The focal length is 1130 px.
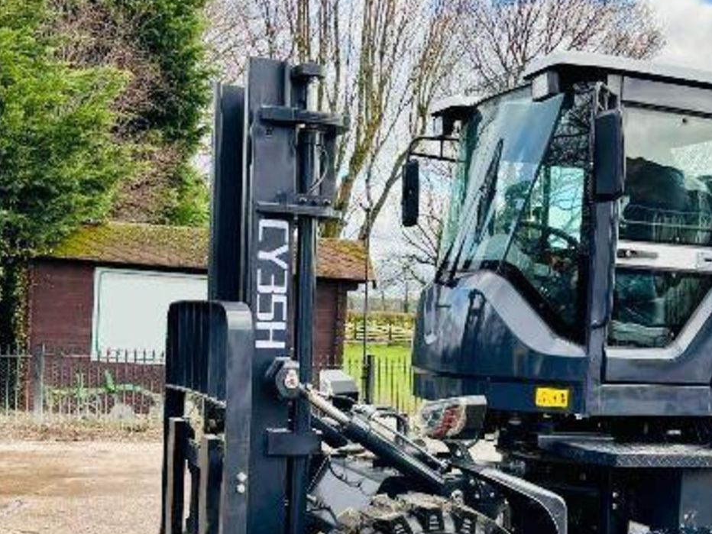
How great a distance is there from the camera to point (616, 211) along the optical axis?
16.3ft

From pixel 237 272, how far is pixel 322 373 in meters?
0.87

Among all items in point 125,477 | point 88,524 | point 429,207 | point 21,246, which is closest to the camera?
point 88,524

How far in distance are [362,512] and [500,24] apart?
99.9ft

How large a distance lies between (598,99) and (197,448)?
90.3 inches

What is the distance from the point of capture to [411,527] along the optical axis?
4255mm

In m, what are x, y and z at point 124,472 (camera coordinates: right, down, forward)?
(-2.45, 2.18, 11.97)

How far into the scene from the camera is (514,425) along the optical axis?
18.0ft

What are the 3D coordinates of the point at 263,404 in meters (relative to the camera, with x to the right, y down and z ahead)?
(-0.38, 0.57, 4.65)

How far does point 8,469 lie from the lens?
11.9 meters

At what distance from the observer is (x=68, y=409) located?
15.9 m

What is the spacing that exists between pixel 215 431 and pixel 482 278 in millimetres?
1402

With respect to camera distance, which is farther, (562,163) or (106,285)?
(106,285)

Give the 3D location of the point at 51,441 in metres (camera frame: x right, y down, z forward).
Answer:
(-3.83, 2.21, 14.27)

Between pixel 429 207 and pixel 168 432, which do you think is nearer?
pixel 168 432

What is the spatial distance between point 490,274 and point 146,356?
1210 centimetres

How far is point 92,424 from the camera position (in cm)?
1527

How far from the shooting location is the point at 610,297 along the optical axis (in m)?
4.96

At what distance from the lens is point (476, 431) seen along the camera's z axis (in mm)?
4979

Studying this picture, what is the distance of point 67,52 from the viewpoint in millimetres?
18486

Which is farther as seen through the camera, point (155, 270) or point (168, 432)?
point (155, 270)

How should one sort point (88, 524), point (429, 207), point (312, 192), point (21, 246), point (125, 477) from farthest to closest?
point (429, 207) → point (21, 246) → point (125, 477) → point (88, 524) → point (312, 192)

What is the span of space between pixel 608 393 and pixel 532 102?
4.43 feet
